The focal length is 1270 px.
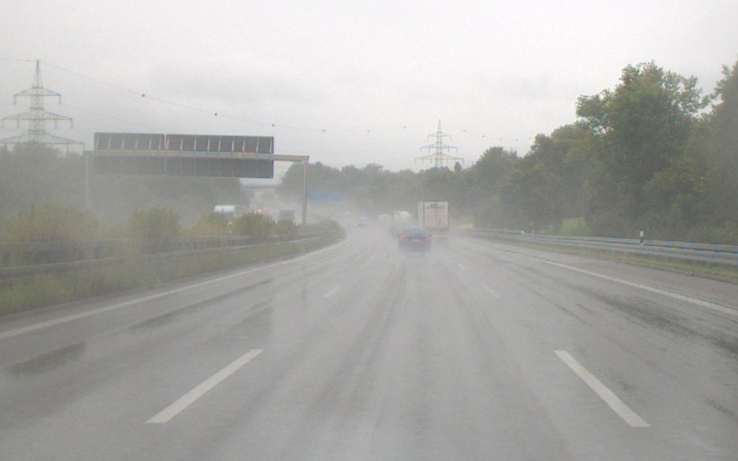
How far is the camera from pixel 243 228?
190 ft

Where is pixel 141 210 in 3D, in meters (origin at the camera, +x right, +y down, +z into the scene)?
(-6.43, -0.55, 36.58)

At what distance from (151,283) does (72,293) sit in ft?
25.4

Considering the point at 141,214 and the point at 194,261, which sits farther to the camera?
the point at 194,261

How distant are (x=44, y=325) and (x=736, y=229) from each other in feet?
146

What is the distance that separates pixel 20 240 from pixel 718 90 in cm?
6077

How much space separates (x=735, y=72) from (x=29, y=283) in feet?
202

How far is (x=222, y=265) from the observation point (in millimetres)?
44665

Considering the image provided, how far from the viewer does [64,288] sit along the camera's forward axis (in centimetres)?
2518

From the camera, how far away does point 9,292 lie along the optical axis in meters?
22.2

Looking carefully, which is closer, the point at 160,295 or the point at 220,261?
the point at 160,295

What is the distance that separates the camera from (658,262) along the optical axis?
46.2 metres

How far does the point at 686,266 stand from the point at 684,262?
225 cm

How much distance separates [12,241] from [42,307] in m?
5.21

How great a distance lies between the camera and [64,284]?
25551mm

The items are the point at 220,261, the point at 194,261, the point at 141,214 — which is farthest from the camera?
the point at 220,261

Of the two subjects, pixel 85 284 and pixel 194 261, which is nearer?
pixel 85 284

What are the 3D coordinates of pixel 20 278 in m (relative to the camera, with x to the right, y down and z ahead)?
(-6.26, 0.82, 23.41)

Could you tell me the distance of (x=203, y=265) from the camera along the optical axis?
4140 cm

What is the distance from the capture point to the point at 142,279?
31.8m

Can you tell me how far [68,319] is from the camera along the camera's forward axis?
843 inches

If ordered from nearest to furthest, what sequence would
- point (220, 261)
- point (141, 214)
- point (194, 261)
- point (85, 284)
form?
1. point (85, 284)
2. point (141, 214)
3. point (194, 261)
4. point (220, 261)

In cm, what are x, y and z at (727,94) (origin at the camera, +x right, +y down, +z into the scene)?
(2238, -810, 7807)
